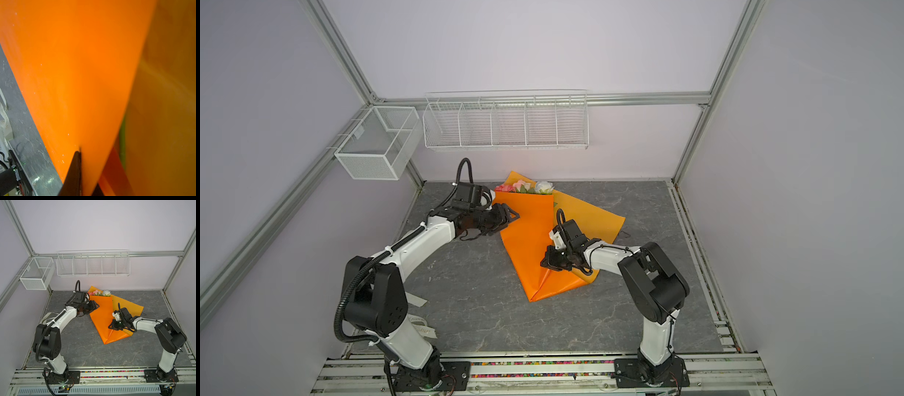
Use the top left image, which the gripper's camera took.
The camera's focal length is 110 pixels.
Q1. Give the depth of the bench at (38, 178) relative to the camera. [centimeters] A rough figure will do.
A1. The bench at (38, 178) sits about 26 centimeters away.

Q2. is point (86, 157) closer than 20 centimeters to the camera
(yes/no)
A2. Yes

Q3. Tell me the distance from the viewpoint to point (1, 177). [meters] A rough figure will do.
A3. It's about 0.30 meters away.

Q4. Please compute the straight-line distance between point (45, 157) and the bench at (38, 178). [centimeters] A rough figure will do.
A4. Looks like 9 centimeters.

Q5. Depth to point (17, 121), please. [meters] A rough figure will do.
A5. Looks like 0.30 meters.

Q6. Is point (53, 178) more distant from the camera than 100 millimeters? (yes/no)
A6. Yes

